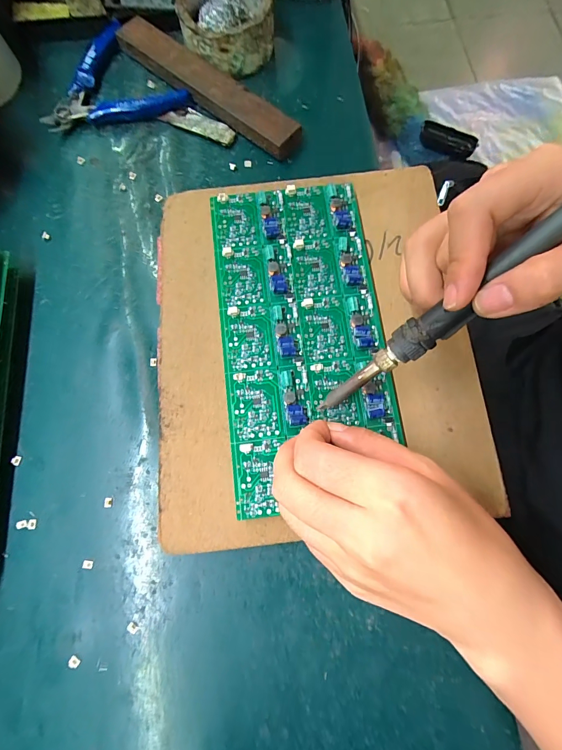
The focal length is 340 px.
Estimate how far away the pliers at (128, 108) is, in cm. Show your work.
Opposite edges: (40, 121), (118, 44)
Physical size across the line of sight ≈ 10.1 cm
Size in the image = √((118 - 40)² + (121 - 44)²) = 110 px
Distance from the camera = focal length · physical size / size in the image = 340 · 10.1 / 110 = 31.2 cm
